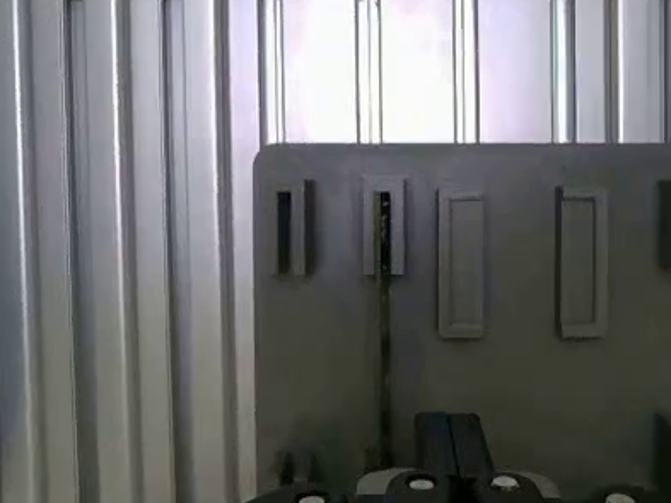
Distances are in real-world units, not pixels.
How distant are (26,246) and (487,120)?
0.642ft

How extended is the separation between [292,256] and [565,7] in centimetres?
15.1

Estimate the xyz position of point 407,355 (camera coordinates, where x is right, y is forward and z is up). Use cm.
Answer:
(2.9, 26.8, -4.1)

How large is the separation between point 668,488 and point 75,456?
9.36 inches

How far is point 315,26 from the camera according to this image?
0.271 meters

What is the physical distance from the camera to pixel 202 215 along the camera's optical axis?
11.02 inches

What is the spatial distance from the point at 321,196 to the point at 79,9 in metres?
0.129

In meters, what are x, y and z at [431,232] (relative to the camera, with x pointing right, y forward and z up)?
(0.038, 0.263, 0.007)

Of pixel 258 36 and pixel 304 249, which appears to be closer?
pixel 304 249

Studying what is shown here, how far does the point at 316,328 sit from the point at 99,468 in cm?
10.9

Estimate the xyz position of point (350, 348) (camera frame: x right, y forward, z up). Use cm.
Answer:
(0.7, 26.9, -3.8)

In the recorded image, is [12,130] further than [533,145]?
Yes

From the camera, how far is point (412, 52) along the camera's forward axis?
0.881ft

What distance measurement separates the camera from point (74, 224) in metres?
0.286

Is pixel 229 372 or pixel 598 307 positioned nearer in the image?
pixel 598 307

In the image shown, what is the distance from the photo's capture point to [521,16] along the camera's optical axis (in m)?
0.264

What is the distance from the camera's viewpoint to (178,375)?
0.939ft

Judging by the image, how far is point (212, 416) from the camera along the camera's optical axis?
0.284m

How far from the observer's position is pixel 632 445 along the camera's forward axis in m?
0.262

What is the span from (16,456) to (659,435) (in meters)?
0.263

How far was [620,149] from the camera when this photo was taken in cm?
25.6
